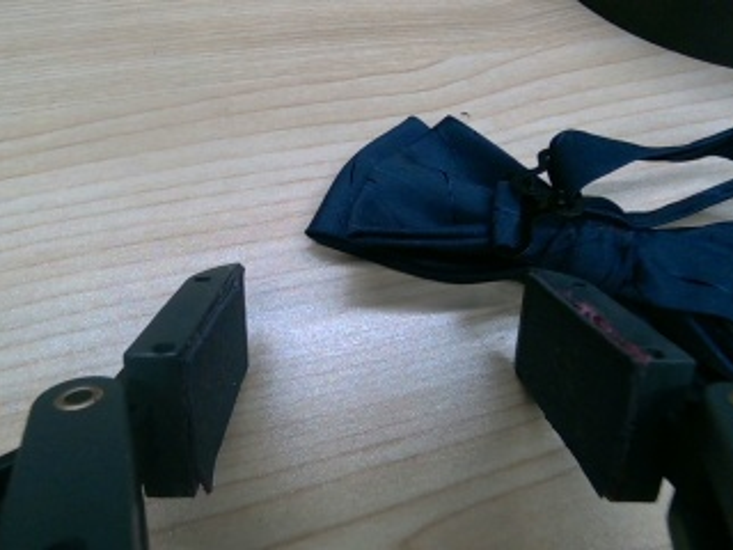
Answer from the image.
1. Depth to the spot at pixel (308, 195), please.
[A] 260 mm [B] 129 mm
B
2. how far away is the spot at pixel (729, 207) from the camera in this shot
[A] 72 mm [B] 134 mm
B
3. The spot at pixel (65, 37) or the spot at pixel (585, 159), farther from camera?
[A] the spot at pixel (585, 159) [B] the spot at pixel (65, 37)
B
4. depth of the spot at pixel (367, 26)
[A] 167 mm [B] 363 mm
A
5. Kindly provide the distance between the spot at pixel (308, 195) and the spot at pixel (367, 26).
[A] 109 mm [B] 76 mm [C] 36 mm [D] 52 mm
B
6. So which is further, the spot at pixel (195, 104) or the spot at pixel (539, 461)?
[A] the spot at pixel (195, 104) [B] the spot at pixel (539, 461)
A
